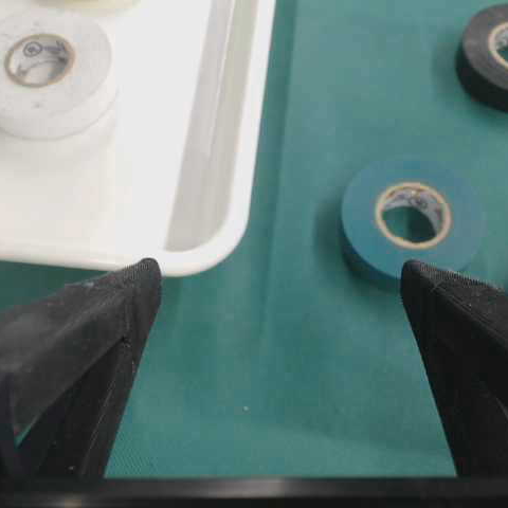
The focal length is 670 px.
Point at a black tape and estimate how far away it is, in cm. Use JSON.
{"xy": [497, 84], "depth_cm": 36.8}
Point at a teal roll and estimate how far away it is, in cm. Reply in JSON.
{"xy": [422, 185], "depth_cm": 33.7}
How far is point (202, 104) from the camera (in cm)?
37.4
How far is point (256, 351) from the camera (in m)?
0.315
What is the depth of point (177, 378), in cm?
30.9
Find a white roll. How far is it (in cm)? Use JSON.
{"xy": [41, 78], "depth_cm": 36.6}
